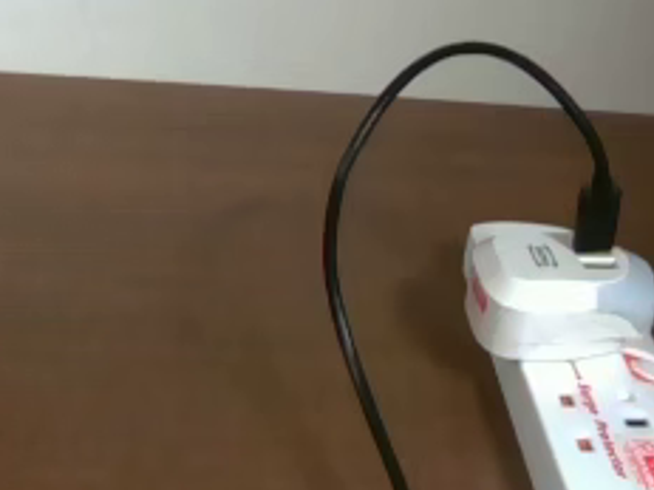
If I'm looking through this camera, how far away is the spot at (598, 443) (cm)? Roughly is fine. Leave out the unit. 32
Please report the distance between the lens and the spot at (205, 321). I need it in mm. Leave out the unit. 398
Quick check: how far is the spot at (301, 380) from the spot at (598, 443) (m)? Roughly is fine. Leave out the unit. 0.12
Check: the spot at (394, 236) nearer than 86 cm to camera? yes
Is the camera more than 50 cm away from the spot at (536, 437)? no
